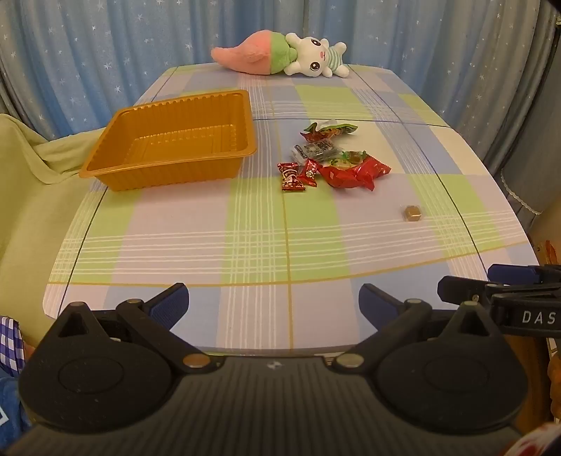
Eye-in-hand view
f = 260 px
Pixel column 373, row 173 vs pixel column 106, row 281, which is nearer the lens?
Pixel column 106, row 281, it seems.
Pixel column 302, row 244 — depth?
12.8 inches or so.
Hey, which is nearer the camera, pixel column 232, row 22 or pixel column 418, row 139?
That's pixel column 418, row 139.
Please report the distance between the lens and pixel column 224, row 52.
25.3 inches.
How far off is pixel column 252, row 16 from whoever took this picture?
Pixel column 252, row 16 sits about 29.0 inches away.
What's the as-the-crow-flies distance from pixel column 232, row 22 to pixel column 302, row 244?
It's about 33.4 inches.
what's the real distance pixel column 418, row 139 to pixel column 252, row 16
29.1 inches
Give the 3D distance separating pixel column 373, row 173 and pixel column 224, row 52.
About 23.0 inches.
